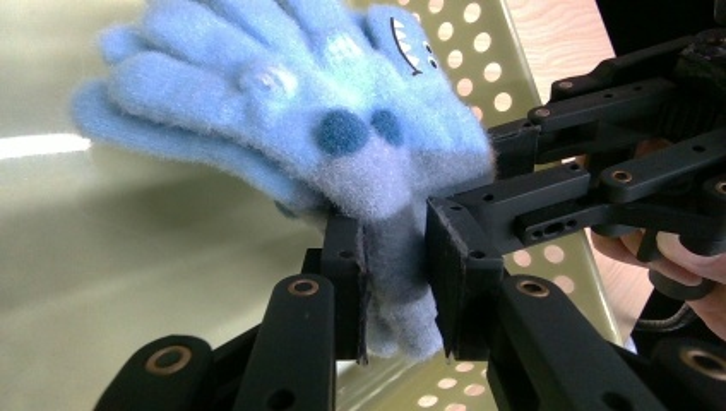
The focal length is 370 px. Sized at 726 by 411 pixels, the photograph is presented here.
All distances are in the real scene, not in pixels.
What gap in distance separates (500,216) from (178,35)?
94 mm

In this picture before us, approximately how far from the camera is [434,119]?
11.3 centimetres

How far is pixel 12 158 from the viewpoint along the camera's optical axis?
121mm

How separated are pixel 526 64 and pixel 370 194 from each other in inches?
5.04

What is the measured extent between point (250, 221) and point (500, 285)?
0.399ft

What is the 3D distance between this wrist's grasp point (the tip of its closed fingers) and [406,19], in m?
0.068

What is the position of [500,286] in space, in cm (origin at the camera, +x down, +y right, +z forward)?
(1.5, 2.5, 6.8)

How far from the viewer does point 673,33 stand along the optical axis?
0.603 m

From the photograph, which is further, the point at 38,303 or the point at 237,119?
the point at 38,303

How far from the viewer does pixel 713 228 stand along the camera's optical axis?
0.329 ft

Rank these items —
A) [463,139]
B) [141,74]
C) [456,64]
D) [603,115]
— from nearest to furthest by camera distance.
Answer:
[141,74], [463,139], [603,115], [456,64]

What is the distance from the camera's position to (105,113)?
0.262 ft

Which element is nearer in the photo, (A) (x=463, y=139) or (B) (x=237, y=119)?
(B) (x=237, y=119)

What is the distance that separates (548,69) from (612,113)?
0.296m

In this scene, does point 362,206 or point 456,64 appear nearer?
point 362,206

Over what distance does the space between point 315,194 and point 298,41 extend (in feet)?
0.164

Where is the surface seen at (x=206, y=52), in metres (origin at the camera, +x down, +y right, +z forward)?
(-0.036, -0.037, 0.088)

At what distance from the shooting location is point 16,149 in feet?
0.398

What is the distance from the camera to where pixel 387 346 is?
0.100m

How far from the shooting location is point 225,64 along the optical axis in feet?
0.286

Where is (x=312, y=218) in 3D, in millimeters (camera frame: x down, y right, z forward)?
(3, -13, 94)

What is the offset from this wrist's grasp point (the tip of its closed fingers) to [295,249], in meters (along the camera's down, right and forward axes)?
(0.013, -0.041, 0.060)

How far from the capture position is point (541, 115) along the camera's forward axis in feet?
0.436

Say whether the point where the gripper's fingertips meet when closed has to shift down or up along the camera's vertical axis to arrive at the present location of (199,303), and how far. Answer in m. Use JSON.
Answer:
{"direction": "down", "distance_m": 0.031}

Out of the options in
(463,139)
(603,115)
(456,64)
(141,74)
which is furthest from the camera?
(456,64)

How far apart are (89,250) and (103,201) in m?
0.018

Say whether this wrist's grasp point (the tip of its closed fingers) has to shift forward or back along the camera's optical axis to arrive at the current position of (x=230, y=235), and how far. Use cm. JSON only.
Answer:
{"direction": "forward", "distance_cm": 4.4}
